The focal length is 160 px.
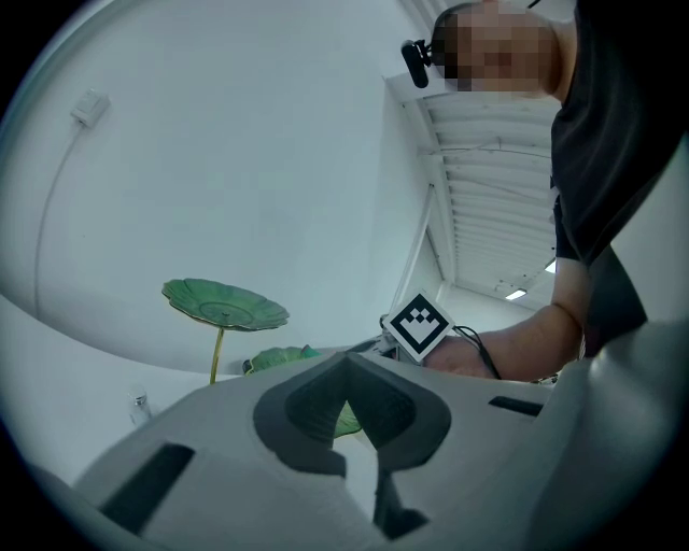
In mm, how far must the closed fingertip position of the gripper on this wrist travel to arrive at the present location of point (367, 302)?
1018

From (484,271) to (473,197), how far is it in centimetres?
254.2

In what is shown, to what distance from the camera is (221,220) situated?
39.1 cm

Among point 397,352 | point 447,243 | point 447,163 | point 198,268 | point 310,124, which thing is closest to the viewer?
point 397,352

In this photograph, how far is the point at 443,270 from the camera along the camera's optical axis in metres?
3.71

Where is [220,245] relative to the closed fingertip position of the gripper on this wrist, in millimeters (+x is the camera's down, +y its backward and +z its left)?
(-128, -296, 367)

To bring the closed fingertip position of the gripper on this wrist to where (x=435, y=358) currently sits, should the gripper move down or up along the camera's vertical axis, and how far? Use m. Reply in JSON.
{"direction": "down", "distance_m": 0.054}

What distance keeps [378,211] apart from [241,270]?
794 mm

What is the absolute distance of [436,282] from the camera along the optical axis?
3639mm

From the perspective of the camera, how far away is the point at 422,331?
16.8cm

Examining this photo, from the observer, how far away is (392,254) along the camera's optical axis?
1205 mm

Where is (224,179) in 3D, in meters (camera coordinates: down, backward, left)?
(-0.262, -0.363, 0.337)

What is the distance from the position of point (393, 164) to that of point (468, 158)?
99.4cm

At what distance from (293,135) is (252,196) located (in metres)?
0.27

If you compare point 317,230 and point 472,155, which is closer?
point 317,230

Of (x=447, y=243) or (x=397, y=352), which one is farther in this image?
(x=447, y=243)

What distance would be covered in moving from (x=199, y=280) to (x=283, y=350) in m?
0.19

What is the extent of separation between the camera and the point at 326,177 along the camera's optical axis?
0.61 meters

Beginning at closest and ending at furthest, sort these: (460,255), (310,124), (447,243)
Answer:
(310,124) → (447,243) → (460,255)

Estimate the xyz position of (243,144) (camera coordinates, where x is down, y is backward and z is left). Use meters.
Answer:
(-0.378, -0.365, 0.296)

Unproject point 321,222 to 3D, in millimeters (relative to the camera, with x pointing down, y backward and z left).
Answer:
(-205, -655, 92)

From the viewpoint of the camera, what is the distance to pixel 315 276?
2.317 feet

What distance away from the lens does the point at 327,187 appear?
632 millimetres

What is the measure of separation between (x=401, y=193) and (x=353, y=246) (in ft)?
2.07

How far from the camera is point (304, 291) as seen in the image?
2.220 ft

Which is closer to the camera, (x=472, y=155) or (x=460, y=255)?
(x=472, y=155)

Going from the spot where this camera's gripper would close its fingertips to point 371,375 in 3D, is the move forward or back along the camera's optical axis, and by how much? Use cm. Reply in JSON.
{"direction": "back", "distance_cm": 3.3}
